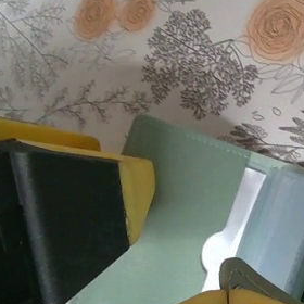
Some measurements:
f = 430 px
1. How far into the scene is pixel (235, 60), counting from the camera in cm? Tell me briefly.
Maybe 22.7 cm.
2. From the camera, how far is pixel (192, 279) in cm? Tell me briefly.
Close to 19.4 cm.
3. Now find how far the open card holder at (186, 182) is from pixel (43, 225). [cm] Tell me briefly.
Around 6.5 cm.
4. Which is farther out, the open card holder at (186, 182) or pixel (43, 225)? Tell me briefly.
The open card holder at (186, 182), I'd say.
